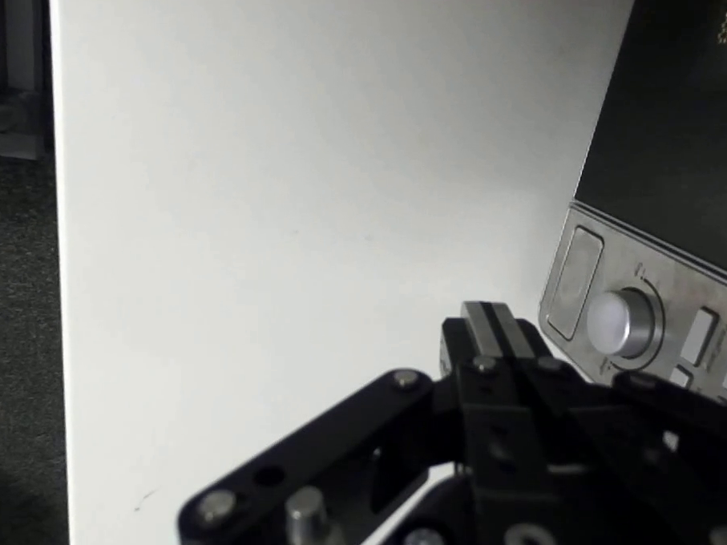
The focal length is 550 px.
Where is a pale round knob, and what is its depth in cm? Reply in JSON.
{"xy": [619, 324], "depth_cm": 24.8}
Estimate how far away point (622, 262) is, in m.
0.268
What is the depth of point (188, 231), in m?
0.286
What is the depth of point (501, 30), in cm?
27.9
